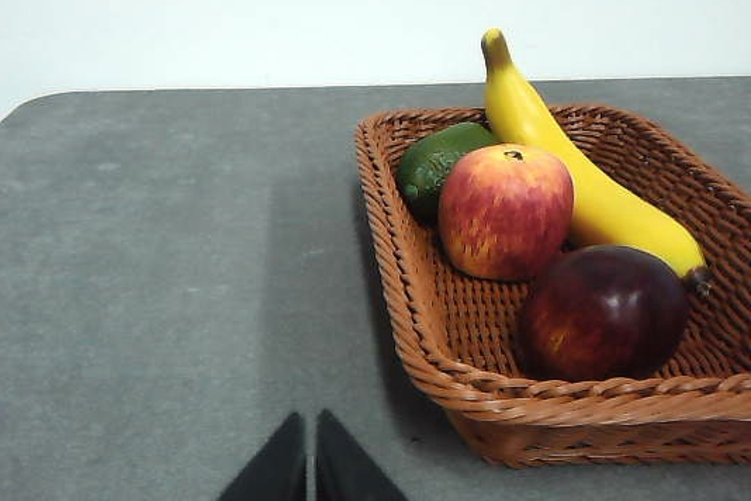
0.1 m wide hole, the red apple at (505, 201) pass or not
(A) No
(B) Yes
B
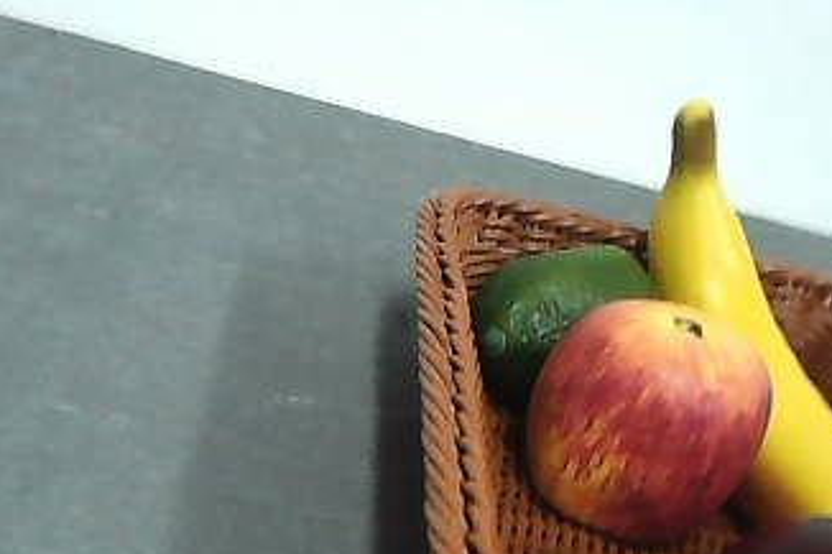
0.09 m wide hole, the red-yellow apple at (652, 404) pass or not
(A) No
(B) Yes
B
